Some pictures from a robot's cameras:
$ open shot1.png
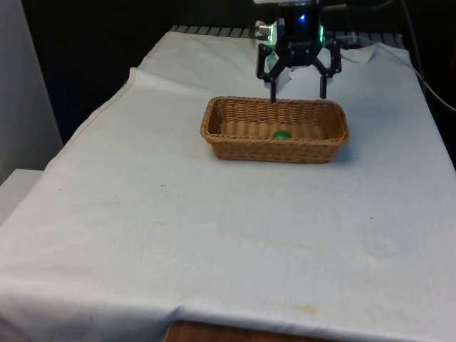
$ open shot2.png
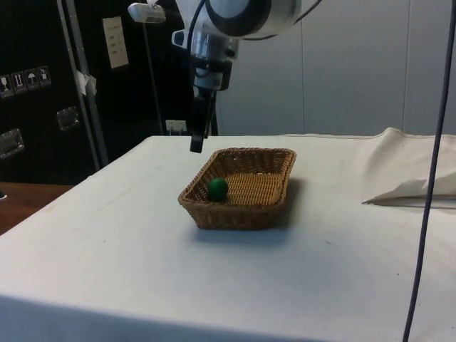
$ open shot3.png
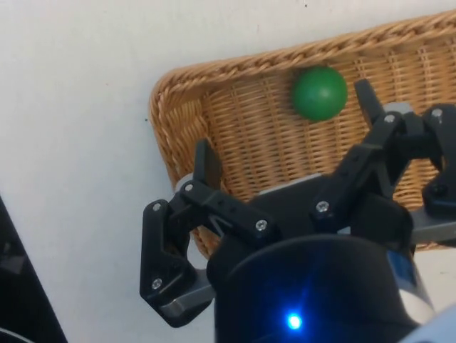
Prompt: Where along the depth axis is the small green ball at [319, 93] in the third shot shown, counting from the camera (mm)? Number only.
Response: 337

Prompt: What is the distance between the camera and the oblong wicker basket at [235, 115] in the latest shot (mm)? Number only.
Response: 379

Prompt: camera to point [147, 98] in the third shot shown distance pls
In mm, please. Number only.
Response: 398

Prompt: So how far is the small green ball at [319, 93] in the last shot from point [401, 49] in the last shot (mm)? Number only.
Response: 69

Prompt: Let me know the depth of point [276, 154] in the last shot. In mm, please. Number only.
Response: 392

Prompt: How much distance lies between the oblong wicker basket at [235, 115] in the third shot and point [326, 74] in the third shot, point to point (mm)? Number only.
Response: 85

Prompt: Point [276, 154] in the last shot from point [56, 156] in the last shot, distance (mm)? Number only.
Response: 221

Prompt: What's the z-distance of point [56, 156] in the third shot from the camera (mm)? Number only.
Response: 439

